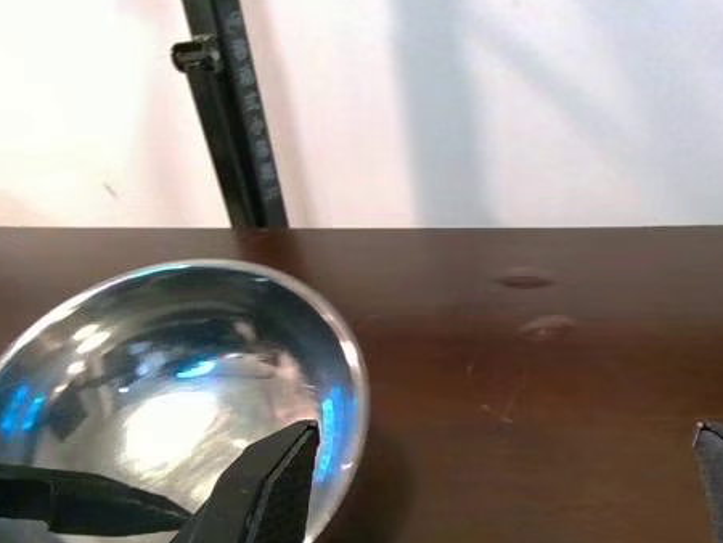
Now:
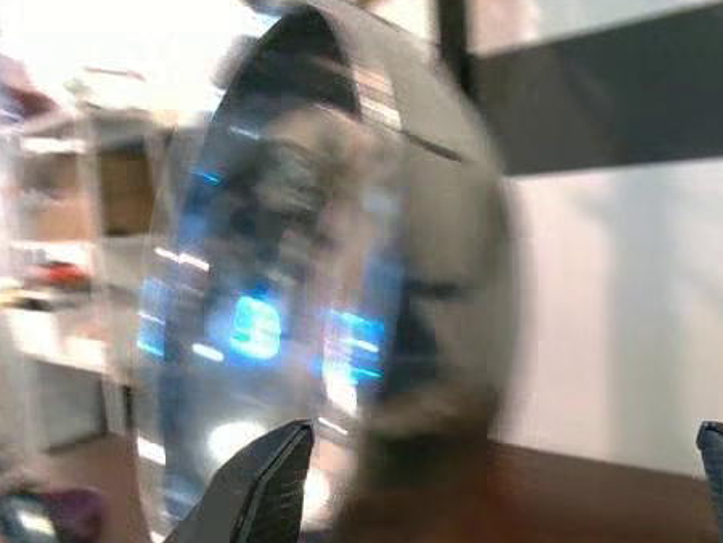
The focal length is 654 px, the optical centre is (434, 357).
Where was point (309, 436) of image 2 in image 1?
on the gripper
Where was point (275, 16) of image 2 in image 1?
out of view
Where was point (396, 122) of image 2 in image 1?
out of view
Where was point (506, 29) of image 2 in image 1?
out of view
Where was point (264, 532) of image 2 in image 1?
on the gripper
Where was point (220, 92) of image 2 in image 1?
out of view
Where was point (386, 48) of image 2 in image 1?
out of view
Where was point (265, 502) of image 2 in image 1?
on the gripper
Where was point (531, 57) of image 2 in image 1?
out of view
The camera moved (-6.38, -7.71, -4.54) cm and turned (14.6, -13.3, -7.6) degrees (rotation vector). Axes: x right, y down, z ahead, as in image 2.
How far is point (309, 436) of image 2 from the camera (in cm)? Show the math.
Match in image 1: it moves with the camera, so can't triangulate
Estimated depth ≈ 10.5 cm
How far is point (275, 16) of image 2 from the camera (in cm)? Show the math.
Match in image 1: out of view, so can't triangulate
Estimated depth ≈ 18.5 cm
